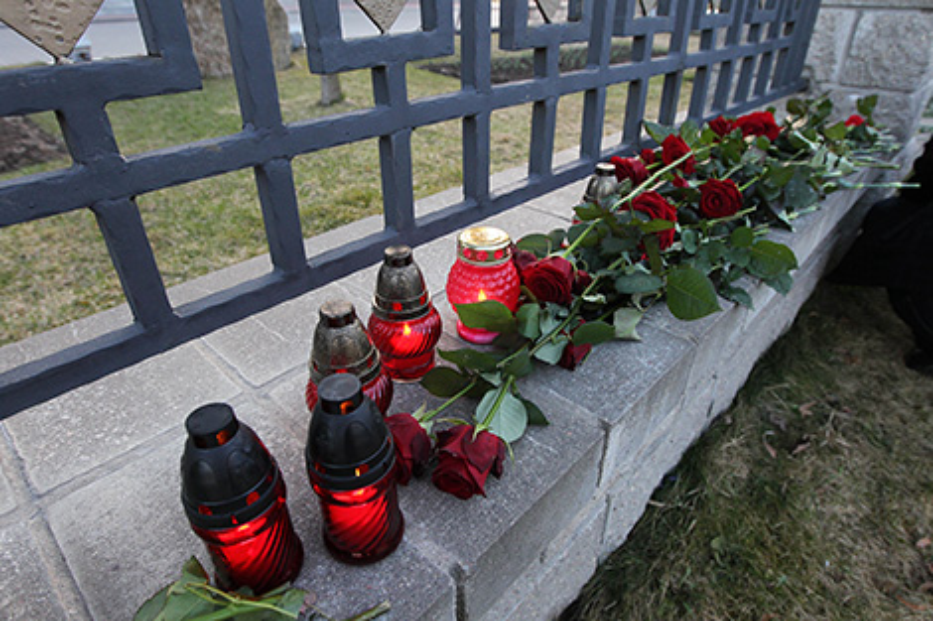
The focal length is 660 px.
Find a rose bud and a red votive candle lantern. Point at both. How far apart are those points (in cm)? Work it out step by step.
Rose bud: pixel (550, 280), depth ≈ 80.9 cm
Red votive candle lantern: pixel (354, 473), depth ≈ 53.8 cm
Offset across the image ≈ 25.9 cm
Depth offset = 80.9 - 53.8 = 27.1 cm
Distance = sqrt(offset across the image^2 + depth offset^2) = sqrt(25.9^2 + 27.1^2) = 37.5 cm
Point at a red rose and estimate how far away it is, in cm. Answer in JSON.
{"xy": [467, 461], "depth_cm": 63.0}
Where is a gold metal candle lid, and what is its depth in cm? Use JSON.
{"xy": [485, 247], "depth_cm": 79.8}
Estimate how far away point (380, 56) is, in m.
0.78
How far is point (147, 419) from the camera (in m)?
0.81
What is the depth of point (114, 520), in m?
0.67
